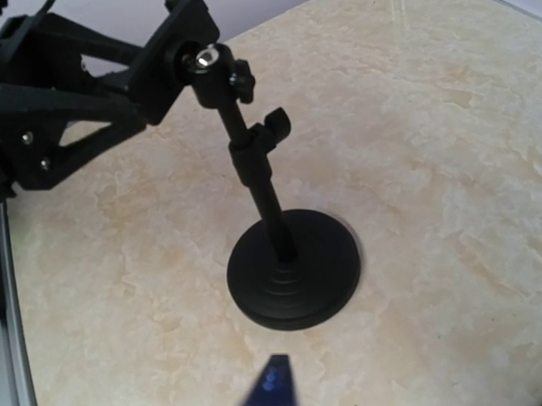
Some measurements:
camera to the spot at pixel (x=107, y=37) distance pls
(in millimeters) Number only. 254
Can you tell how far the spot at pixel (x=341, y=142) is from the camera? (in millimeters) Number only. 485
From where this photo was taken, how far away is the spot at pixel (x=385, y=41)? (in millimeters) Number only. 585
Quick one: depth of the spot at pixel (x=62, y=323)? (in millimeters) Number only. 421
Depth to the spot at pixel (x=478, y=307), please. (in millimeters) Number only. 336
How far away from the viewer does the spot at pixel (x=318, y=82) sit? (in millimeters) Number only. 561
How far does the camera sit from the spot at pixel (x=134, y=391)? (in millimeters) Number only. 360
